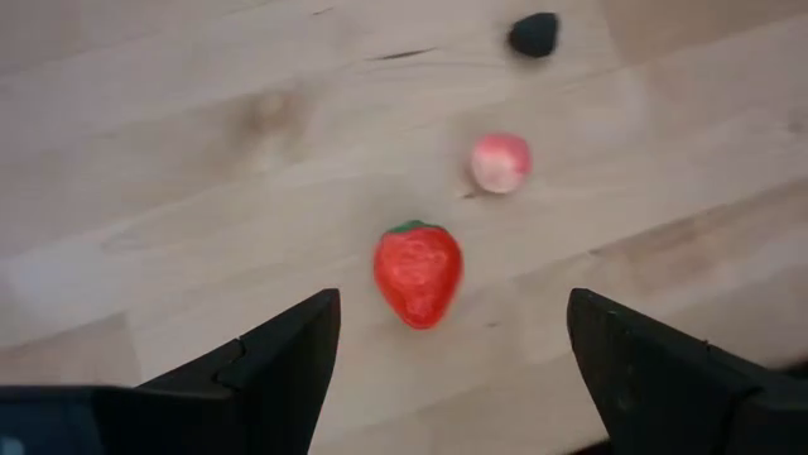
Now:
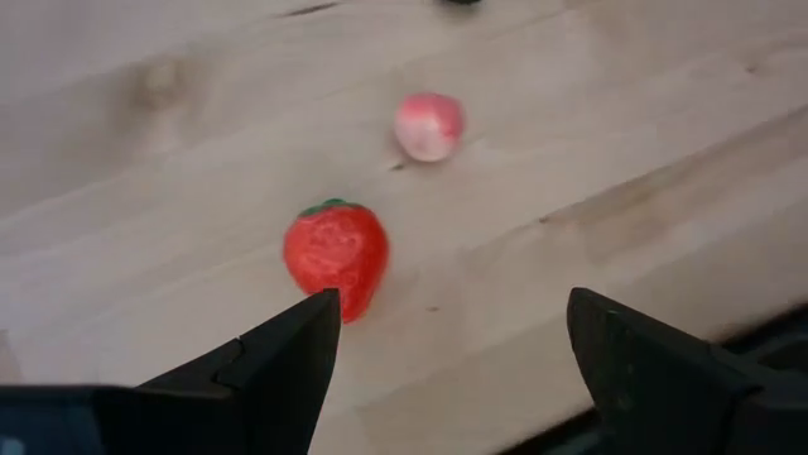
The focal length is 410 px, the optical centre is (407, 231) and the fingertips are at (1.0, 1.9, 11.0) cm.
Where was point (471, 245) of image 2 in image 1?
[529, 270]
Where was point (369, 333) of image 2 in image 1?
[435, 342]
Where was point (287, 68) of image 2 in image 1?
[378, 105]
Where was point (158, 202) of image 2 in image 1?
[260, 213]
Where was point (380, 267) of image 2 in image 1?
[456, 282]
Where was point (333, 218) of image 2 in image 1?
[422, 236]
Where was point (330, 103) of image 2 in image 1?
[412, 136]
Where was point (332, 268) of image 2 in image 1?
[420, 279]
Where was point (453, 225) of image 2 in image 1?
[515, 251]
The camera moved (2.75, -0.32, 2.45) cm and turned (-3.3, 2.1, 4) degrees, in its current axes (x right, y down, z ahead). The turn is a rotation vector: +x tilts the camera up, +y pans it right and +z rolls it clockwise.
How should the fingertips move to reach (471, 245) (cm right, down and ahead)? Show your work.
Match in image 1: (529, 270)
Lens distortion: small
Without the rotation = (529, 270) rotated by (3.3, -2.1, -4) degrees = (514, 238)
Disparity in x = 514 - 471 = 43 px
Pixels from centre = 514 - 407 = 107 px
Depth = (focal length × move right - pixels from centre × move ahead) / disparity = (410 × 2.75 - 107 × 2.45) / 43 = (1127.5 - 262.15) / 43 = 865.35 / 43 = 20.1 cm
Right of the camera = (x - centre x) × depth / focal length = (471 - 407) × 20.1 / 410 = 3.1 cm
Down from the camera = (y - centre y) × depth / focal length = (245 - 231) × 20.1 / 410 = 0.7 cm
Offset = (right, down, depth) - fingertips = (3.1, 0.7, 20.1) - (1.0, 1.9, 11.0) = (2.1, -1.2, 9.1) cm
Between the fingers? no
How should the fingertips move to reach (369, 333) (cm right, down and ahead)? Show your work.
Match in image 1: (435, 342)
Lens distortion: small
Without the rotation = (435, 342) rotated by (3.3, -2.1, -4) degrees = (426, 315)
Disparity in x = 426 - 369 = 57 px
Pixels from centre = 426 - 407 = 19 px
Depth = (focal length × move right - pixels from centre × move ahead) / disparity = (410 × 2.75 - 19 × 2.45) / 57 = (1127.5 - 46.55) / 57 = 1080.95 / 57 = 19.0 cm
Right of the camera = (x - centre x) × depth / focal length = (369 - 407) × 19.0 / 410 = -1.8 cm
Down from the camera = (y - centre y) × depth / focal length = (333 - 231) × 19.0 / 410 = 4.7 cm
Offset = (right, down, depth) - fingertips = (-1.8, 4.7, 19.0) - (1.0, 1.9, 11.0) = (-2.8, 2.8, 8.0) cm
Between the fingers? no
